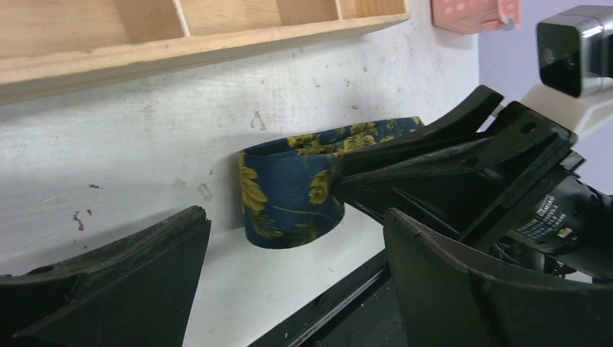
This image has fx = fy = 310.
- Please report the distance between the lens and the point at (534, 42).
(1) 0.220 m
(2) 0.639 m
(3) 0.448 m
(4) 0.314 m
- 2
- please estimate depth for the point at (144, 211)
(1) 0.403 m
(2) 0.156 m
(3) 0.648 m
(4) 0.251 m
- 2
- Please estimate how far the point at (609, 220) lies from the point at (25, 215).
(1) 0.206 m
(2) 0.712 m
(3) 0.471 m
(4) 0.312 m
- 4
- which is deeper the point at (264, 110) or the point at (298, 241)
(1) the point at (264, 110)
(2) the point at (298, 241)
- 1
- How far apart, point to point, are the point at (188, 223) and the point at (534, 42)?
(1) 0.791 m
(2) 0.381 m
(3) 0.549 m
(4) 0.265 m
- 1
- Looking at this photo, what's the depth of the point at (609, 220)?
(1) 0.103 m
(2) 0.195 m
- 2
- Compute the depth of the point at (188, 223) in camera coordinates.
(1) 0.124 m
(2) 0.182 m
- 1
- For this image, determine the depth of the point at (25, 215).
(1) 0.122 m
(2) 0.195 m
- 1
